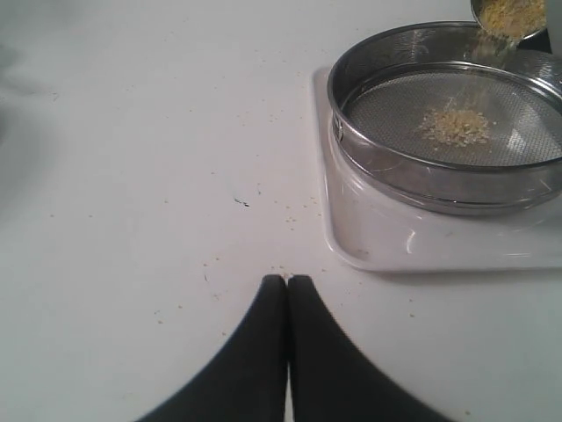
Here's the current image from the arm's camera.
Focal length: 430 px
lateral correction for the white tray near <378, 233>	right
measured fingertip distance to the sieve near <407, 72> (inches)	14.4
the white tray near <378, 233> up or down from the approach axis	down
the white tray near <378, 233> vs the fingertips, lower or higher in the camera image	higher
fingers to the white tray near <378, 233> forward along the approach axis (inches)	6.7
